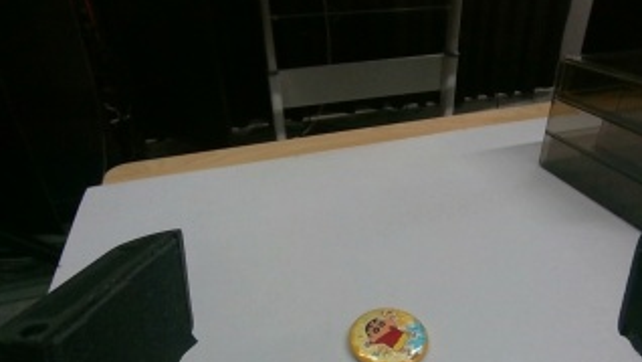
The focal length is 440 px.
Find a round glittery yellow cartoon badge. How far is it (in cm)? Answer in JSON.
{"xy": [388, 338], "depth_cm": 24.3}
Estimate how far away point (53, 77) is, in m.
1.256
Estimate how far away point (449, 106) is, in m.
1.998
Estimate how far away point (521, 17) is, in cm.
234.6
